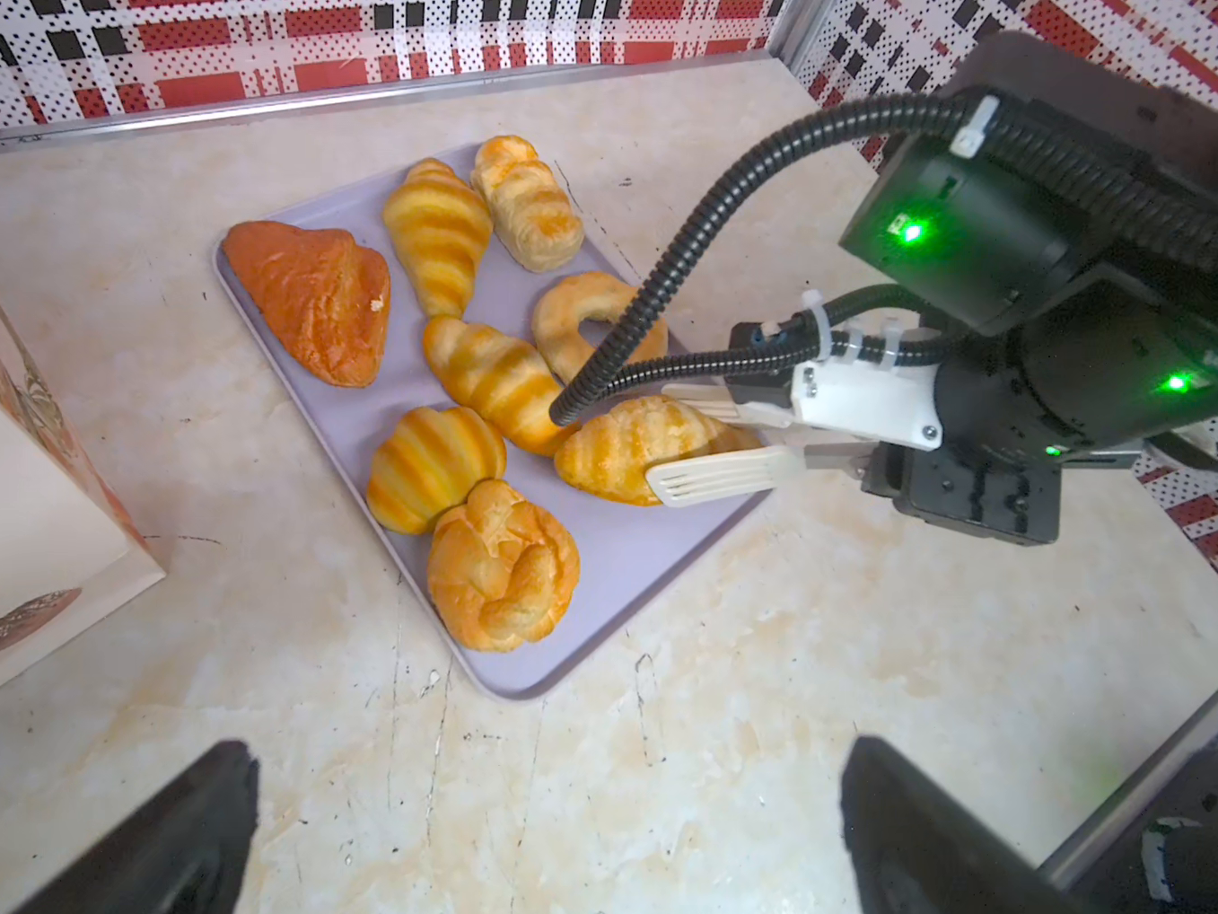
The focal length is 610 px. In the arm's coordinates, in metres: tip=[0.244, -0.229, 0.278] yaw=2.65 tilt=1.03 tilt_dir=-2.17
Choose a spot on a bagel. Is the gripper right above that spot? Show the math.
Bagel: at (579, 309)
Going straight down, the gripper lands at: (451, 818)
Gap right in the image ≈ 0.069 m
Gap up in the image ≈ 0.307 m
Image right, in the arm's axes = (cos(yaw), sin(yaw)) = (cos(2.65), sin(2.65)) = (-0.882, 0.472)
Image up, in the arm's axes = (-sin(yaw), cos(yaw)) = (-0.472, -0.882)
Move = gap right × image right + gap up × image up = 0.069 × (-0.882, 0.472) + 0.307 × (-0.472, -0.882) = (-0.206, -0.238) m
New position = tip + move = (0.244, -0.229) + (-0.206, -0.238) = (0.038, -0.467) m
Length of the move = √((-0.206)² + (-0.238)²) = 0.315 m
Lined up (within 0.02 m)? 0.315 ≥ 0.02, so no
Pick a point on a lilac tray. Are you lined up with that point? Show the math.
Lilac tray: at (615, 553)
Going straight down, the gripper lands at: (451, 818)
Gap right in the image ≈ 0.096 m
Gap up in the image ≈ 0.141 m
Image right, in the arm's axes = (cos(yaw), sin(yaw)) = (cos(2.65), sin(2.65)) = (-0.882, 0.472)
Image up, in the arm's axes = (-sin(yaw), cos(yaw)) = (-0.472, -0.882)
Move = gap right × image right + gap up × image up = 0.096 × (-0.882, 0.472) + 0.141 × (-0.472, -0.882) = (-0.151, -0.079) m
New position = tip + move = (0.244, -0.229) + (-0.151, -0.079) = (0.093, -0.308) m
Length of the move = √((-0.151)² + (-0.079)²) = 0.170 m
Lined up (within 0.02 m)? 0.170 ≥ 0.02, so no
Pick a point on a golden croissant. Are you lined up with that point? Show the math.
Golden croissant: at (626, 450)
Going straight down, the gripper lands at: (451, 818)
Gap right in the image ≈ 0.088 m
Gap up in the image ≈ 0.180 m
Image right, in the arm's axes = (cos(yaw), sin(yaw)) = (cos(2.65), sin(2.65)) = (-0.882, 0.472)
Image up, in the arm's axes = (-sin(yaw), cos(yaw)) = (-0.472, -0.882)
Move = gap right × image right + gap up × image up = 0.088 × (-0.882, 0.472) + 0.180 × (-0.472, -0.882) = (-0.163, -0.117) m
New position = tip + move = (0.244, -0.229) + (-0.163, -0.117) = (0.081, -0.346) m
Length of the move = √((-0.163)² + (-0.117)²) = 0.201 m
Lined up (within 0.02 m)? 0.201 ≥ 0.02, so no
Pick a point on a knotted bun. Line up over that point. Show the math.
Knotted bun: at (501, 566)
Going straight down, the gripper lands at: (451, 818)
Gap right in the image ≈ 0.016 m
Gap up in the image ≈ 0.110 m
Image right, in the arm's axes = (cos(yaw), sin(yaw)) = (cos(2.65), sin(2.65)) = (-0.882, 0.472)
Image up, in the arm's axes = (-sin(yaw), cos(yaw)) = (-0.472, -0.882)
Move = gap right × image right + gap up × image up = 0.016 × (-0.882, 0.472) + 0.110 × (-0.472, -0.882) = (-0.066, -0.089) m
New position = tip + move = (0.244, -0.229) + (-0.066, -0.089) = (0.178, -0.318) m
Length of the move = √((-0.066)² + (-0.089)²) = 0.111 m
Already lined up (within 0.02 m)? 0.111 ≥ 0.02, so no
